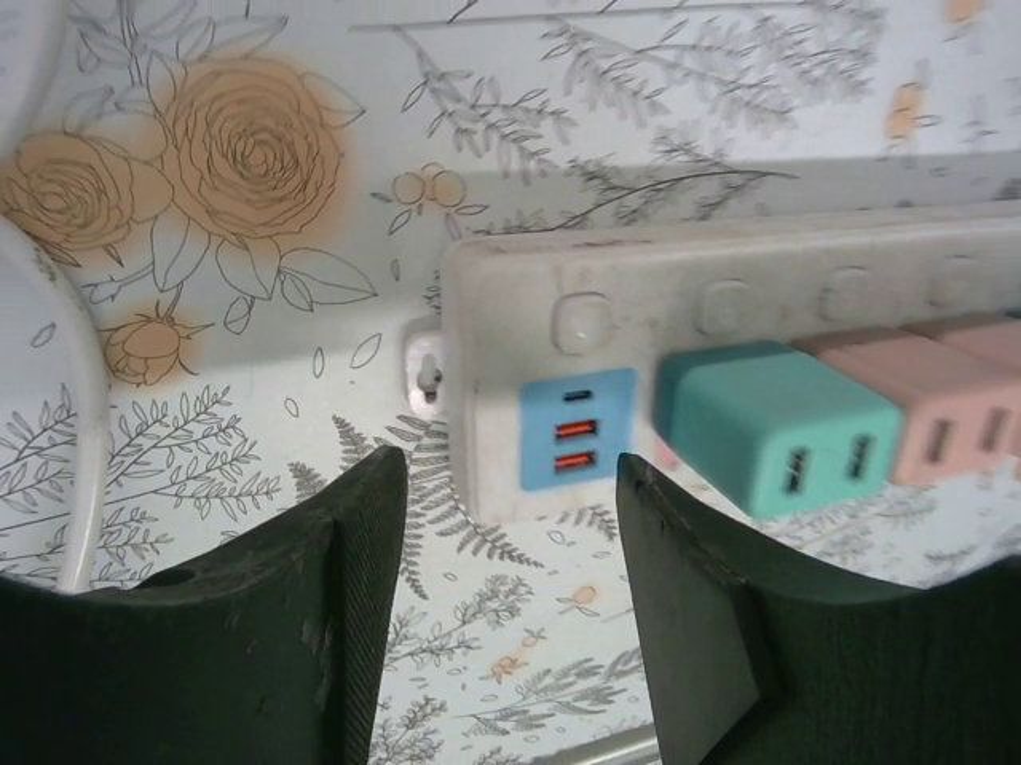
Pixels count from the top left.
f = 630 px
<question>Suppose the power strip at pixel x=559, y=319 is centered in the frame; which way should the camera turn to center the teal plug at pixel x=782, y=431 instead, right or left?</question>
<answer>Right.</answer>
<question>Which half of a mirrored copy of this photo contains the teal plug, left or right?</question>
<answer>Left.</answer>
